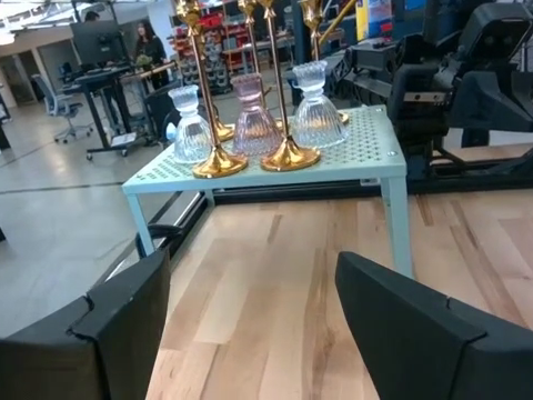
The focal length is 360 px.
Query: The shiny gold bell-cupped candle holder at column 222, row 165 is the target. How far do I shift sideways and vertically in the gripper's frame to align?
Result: 1.0 centimeters left, 4.6 centimeters down
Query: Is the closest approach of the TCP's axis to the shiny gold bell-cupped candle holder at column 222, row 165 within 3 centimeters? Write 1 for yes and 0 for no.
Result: 0
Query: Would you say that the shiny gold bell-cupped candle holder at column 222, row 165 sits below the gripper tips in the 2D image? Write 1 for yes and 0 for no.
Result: 0
